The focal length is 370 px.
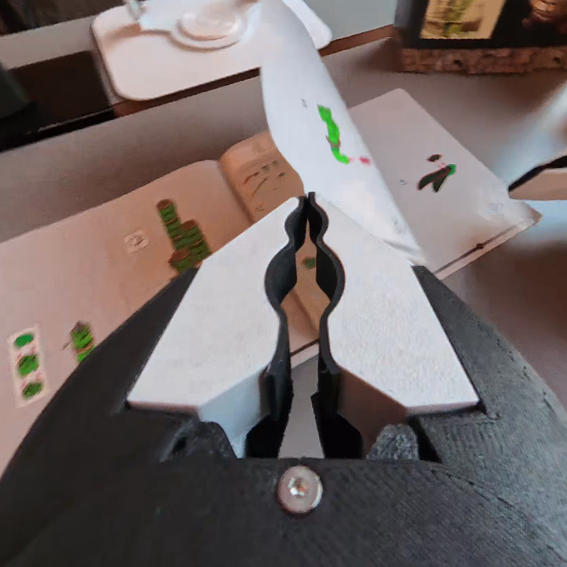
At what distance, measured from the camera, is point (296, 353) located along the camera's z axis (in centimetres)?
23.6

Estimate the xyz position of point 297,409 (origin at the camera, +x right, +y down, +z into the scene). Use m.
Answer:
(0.010, 0.070, 0.225)

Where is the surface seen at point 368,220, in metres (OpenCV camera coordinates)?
(0.039, -0.029, 0.162)

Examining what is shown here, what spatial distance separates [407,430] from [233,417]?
0.103 ft

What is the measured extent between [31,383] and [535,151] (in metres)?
0.404

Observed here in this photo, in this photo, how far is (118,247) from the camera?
0.890 feet

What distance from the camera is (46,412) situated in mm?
71

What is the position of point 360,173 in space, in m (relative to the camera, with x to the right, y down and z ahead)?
(0.035, -0.051, 0.161)

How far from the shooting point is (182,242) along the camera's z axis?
0.268 metres

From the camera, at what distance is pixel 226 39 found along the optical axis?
35.5 centimetres

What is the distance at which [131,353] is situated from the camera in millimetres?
79

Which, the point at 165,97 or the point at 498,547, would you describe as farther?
the point at 165,97

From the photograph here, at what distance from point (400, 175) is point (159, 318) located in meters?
0.255

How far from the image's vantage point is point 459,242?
0.261m

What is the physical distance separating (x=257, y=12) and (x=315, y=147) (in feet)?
1.094

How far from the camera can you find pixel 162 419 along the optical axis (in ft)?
0.225

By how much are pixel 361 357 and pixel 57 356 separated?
0.228 meters

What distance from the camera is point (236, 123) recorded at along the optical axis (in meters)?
0.318

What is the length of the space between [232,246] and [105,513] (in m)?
0.065
